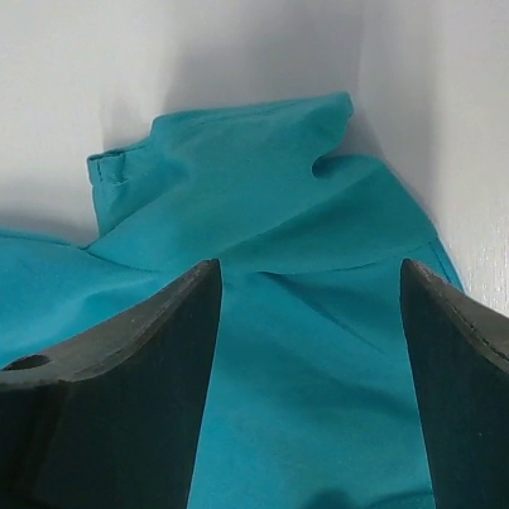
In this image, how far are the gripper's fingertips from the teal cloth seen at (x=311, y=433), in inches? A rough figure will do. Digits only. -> 5
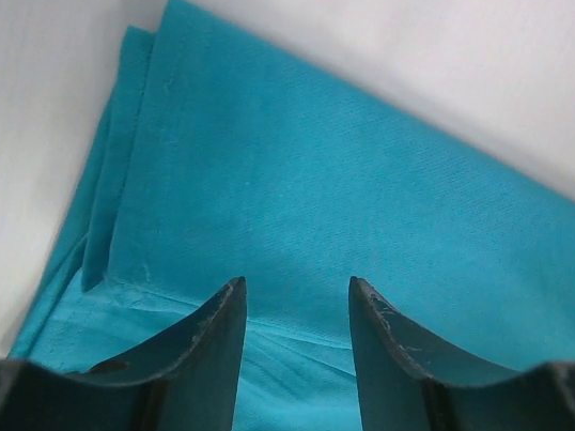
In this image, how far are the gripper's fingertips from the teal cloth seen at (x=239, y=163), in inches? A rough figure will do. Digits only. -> 3
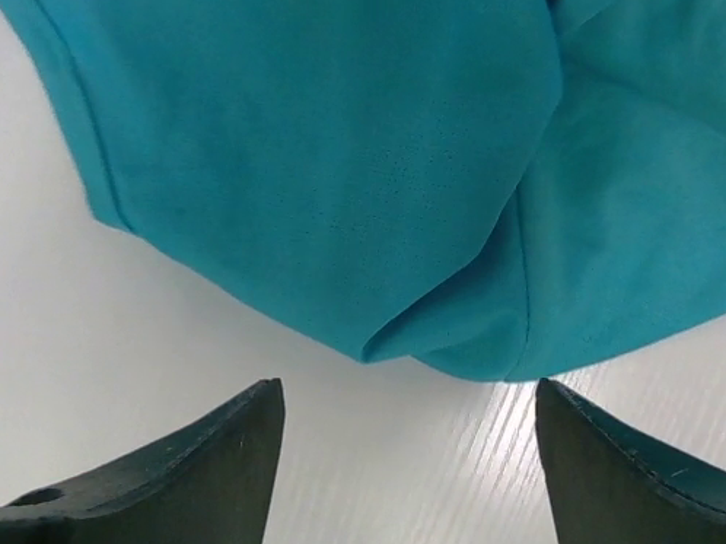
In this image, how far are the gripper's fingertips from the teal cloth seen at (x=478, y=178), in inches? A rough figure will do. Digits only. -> 3
